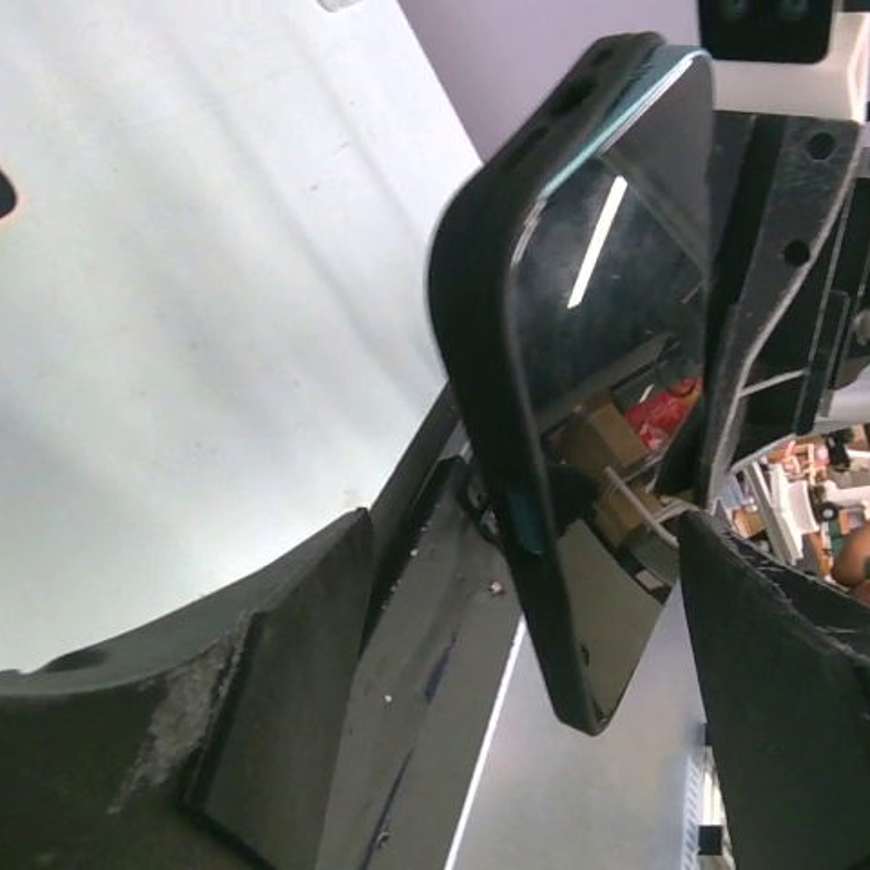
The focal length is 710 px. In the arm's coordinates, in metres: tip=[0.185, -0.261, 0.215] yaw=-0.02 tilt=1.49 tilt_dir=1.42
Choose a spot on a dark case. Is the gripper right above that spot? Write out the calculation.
Dark case: at (468, 365)
Going straight down, the gripper lands at: (13, 654)
Gap right in the picture: about -0.057 m (measured parallel to the ground, though from here the point appears right of the landing spot)
Gap up in the picture: about -0.005 m (measured parallel to the ground, though from here the point appears above the landing spot)
Picture right, in the arm's axes = (cos(yaw), sin(yaw)) = (cos(-0.02), sin(-0.02)) = (1.000, -0.020)
Picture up, in the arm's axes = (-sin(yaw), cos(yaw)) = (0.020, 1.000)
Move = gap right * picture right + gap up * picture up = -0.057 * (1.000, -0.020) + (-0.005) * (0.020, 1.000) = (-0.057, -0.004) m
New position = tip + move = (0.185, -0.261) + (-0.057, -0.004) = (0.128, -0.265) m
Distance to move = sqrt((-0.057)^2 + (-0.004)^2) = 0.057 m
Lined up (within 0.02 m)? 0.057 >= 0.02, so no
